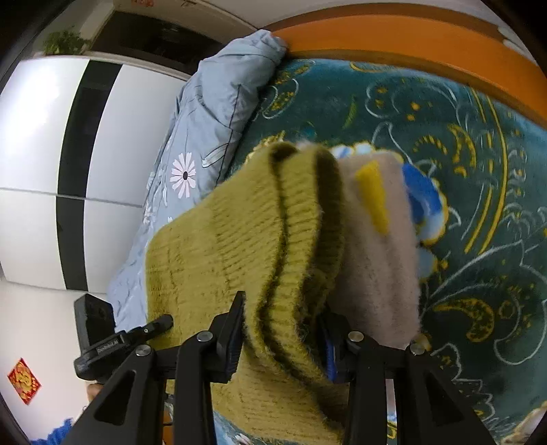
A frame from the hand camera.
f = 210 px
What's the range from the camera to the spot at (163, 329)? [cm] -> Approximately 21.6 centimeters
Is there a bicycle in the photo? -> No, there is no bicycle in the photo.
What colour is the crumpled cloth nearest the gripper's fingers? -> It is olive green.
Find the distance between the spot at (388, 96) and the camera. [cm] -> Approximately 17.7 centimeters
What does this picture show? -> A black gripper is positioned at a crumpled piece of cloth lying among other fabrics, with patterned textiles around it and a curved wooden edge nearby.
